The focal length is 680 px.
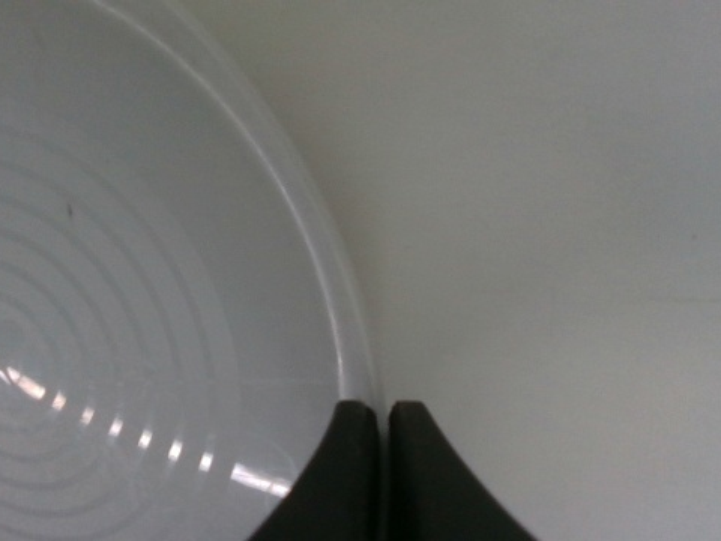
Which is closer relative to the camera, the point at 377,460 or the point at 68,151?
the point at 377,460

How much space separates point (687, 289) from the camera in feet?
0.453

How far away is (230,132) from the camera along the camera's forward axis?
0.466ft

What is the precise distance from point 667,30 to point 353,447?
0.318ft

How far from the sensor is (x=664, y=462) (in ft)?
0.479

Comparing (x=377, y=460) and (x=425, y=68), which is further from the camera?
(x=425, y=68)

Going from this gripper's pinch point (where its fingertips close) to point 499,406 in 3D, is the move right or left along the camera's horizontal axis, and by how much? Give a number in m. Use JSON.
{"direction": "right", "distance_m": 0.027}

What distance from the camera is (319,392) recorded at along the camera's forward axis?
146 mm

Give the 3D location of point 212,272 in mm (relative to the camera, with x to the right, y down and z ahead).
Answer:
(-32, 0, 146)

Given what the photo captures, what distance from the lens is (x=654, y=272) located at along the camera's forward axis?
13.9 centimetres

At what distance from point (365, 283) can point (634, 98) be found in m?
0.066

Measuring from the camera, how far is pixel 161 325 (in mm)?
149

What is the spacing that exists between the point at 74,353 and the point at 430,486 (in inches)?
3.93

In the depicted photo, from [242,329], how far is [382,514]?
53 millimetres

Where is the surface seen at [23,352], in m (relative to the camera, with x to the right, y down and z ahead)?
(-0.077, 0.019, 0.155)

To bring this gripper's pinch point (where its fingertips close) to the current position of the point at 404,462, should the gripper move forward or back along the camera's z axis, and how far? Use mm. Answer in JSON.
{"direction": "back", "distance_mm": 25}

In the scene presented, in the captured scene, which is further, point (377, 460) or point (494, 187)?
point (494, 187)

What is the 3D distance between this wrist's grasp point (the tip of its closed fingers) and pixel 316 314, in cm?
3.7

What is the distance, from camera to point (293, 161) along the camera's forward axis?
14.6cm

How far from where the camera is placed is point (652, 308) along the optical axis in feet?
0.460

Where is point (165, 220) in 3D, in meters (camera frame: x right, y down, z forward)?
(-0.042, -0.011, 0.145)

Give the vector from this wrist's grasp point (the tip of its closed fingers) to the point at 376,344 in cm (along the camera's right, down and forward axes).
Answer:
(0.0, -1.4, 3.7)

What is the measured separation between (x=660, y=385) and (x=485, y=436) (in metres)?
0.038

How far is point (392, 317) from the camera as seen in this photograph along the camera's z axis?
0.503ft

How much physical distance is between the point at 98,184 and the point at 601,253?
0.107 meters
